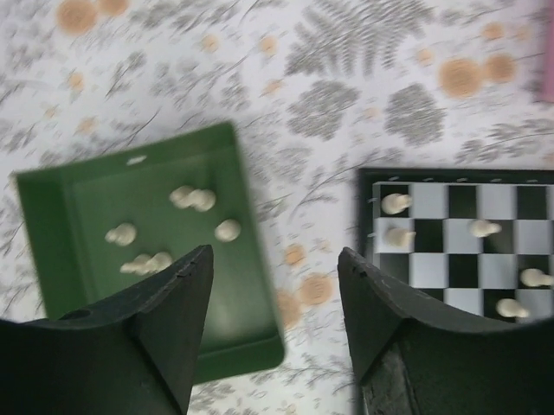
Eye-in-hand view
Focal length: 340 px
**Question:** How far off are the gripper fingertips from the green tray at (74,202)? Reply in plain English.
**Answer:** Straight-line range from the fingertips to the green tray: 0.268 meters.

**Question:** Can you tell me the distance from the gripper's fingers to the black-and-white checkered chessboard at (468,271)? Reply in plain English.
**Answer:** The black-and-white checkered chessboard is located 0.238 meters from the end effector's fingertips.

